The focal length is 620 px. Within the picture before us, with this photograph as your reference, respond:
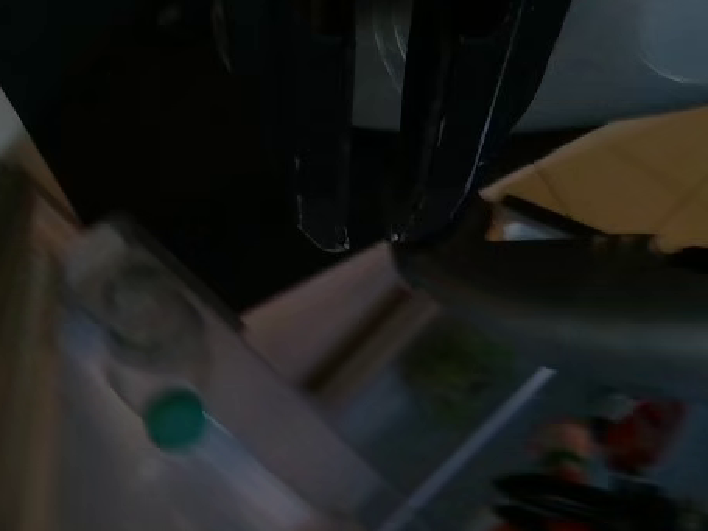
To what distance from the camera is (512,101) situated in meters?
0.07

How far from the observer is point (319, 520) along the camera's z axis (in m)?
0.61

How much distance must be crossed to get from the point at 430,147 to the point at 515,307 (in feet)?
1.34

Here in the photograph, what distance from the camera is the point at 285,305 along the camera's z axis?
869mm

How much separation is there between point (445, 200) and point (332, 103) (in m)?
0.02

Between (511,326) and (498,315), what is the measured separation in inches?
0.51

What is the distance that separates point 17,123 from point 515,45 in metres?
0.75

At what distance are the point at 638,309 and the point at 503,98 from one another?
0.37m

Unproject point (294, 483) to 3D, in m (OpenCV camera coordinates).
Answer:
(-0.060, 0.221, 0.606)

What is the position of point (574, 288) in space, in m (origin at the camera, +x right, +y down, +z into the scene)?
(0.154, 0.017, 0.441)

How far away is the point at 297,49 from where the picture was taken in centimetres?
7.1

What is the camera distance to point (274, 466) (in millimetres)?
589

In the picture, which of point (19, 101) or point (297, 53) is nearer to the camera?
point (297, 53)

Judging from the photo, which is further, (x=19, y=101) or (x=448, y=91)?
(x=19, y=101)

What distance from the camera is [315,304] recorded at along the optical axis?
88.3cm

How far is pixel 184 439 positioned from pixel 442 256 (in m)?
0.30

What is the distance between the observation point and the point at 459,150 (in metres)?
0.08

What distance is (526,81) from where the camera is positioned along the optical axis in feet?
0.24

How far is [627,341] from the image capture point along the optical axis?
0.41 meters

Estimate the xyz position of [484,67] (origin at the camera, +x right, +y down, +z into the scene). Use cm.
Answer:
(1.4, -2.2, 7.1)
